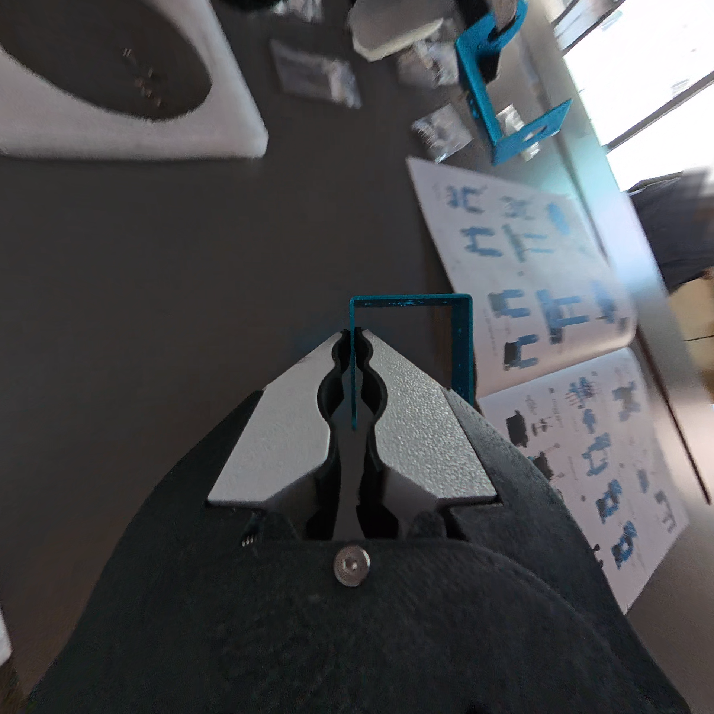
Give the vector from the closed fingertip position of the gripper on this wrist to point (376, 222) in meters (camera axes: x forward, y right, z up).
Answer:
(0.066, 0.016, 0.085)

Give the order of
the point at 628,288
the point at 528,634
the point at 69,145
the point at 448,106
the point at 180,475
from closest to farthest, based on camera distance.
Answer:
the point at 528,634, the point at 180,475, the point at 69,145, the point at 448,106, the point at 628,288

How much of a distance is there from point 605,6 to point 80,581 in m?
3.066

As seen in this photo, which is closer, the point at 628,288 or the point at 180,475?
the point at 180,475

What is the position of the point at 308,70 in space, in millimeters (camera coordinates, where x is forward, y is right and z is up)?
(218, -35, 209)

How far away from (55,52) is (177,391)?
0.173m

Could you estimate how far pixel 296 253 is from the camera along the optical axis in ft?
0.597

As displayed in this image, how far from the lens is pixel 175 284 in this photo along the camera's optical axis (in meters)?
0.146

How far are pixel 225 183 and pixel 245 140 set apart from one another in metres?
0.028

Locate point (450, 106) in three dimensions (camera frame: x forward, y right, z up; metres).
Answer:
(0.300, 0.093, 0.250)

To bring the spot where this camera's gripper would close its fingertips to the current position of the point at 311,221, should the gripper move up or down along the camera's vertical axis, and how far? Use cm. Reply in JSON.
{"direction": "up", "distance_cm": 7.4}

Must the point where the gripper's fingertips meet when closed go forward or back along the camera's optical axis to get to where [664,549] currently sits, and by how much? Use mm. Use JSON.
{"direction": "forward", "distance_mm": 156}

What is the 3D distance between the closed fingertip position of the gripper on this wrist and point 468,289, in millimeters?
131

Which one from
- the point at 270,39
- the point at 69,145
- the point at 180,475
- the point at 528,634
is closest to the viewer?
the point at 528,634

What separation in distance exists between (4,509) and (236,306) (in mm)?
113

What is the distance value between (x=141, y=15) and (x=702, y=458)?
725mm

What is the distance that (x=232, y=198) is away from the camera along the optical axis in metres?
0.170

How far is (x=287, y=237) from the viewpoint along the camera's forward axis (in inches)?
7.15

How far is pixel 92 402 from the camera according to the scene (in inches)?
4.80

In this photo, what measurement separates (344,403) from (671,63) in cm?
385.9

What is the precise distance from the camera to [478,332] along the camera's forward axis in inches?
9.06

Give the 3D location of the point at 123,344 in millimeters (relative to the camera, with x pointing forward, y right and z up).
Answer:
(131, -102, 5)

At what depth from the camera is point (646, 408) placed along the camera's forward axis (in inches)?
14.14

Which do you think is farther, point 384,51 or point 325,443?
point 384,51

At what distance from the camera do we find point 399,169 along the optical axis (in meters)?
0.243

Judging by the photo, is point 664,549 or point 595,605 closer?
point 595,605

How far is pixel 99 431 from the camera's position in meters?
0.121
